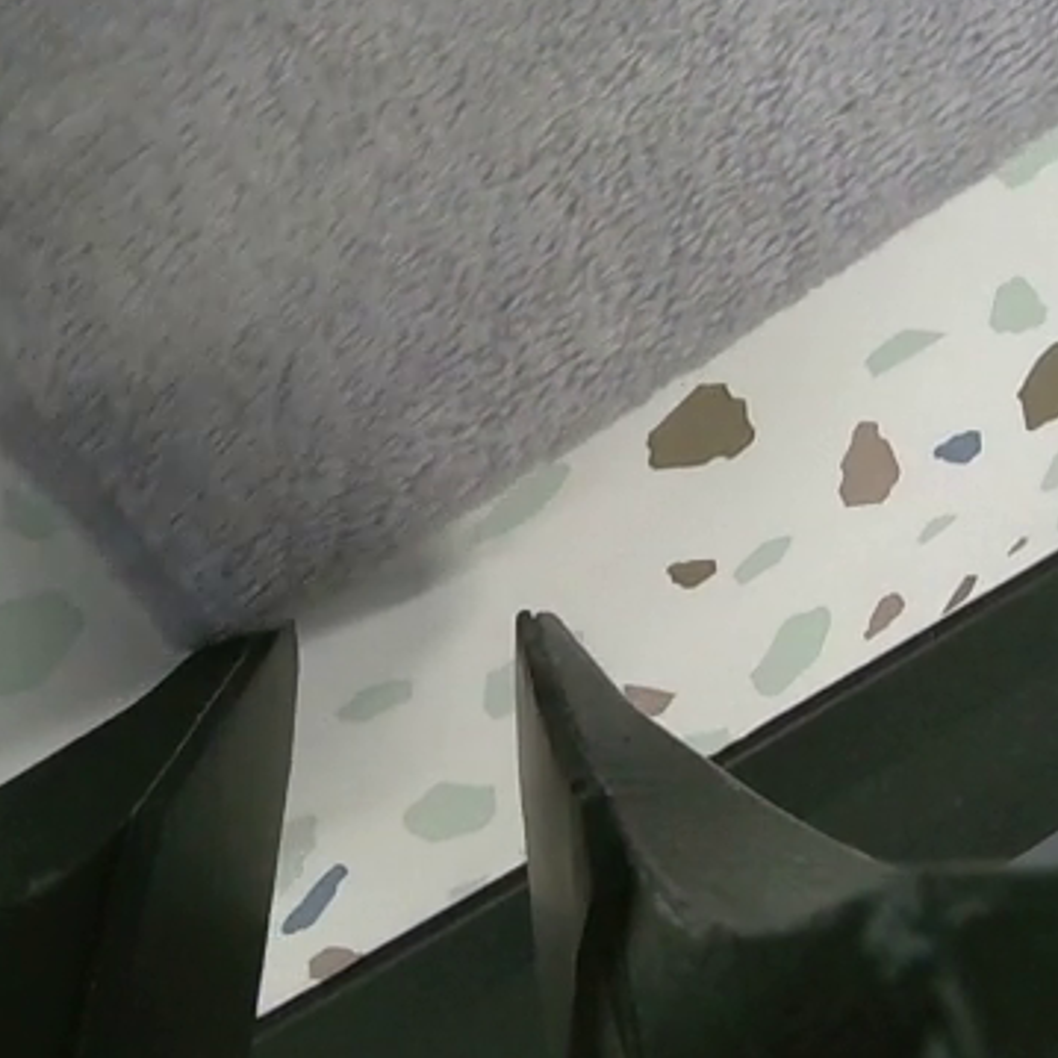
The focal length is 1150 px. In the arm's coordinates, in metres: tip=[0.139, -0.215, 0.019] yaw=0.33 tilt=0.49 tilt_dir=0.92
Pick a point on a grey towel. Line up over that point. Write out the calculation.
Grey towel: pixel (305, 107)
Going straight down, the gripper lands at: (371, 580)
Offset right in the image: about -0.006 m
Offset up in the image: about 0.066 m
Image right, in the arm's axes = (cos(yaw), sin(yaw)) = (cos(0.33), sin(0.33)) = (0.946, 0.324)
Image up, in the arm's axes = (-sin(yaw), cos(yaw)) = (-0.324, 0.946)
Move = offset right * image right + offset up * image up = -0.006 * (0.946, 0.324) + 0.066 * (-0.324, 0.946) = (-0.027, 0.060) m
Goal = tip + move = (0.139, -0.215) + (-0.027, 0.060) = (0.112, -0.155) m
Length of the move = sqrt((-0.027)^2 + 0.060^2) = 0.066 m
Lined up before moving (within 0.02 m)? 0.066 >= 0.02, so no
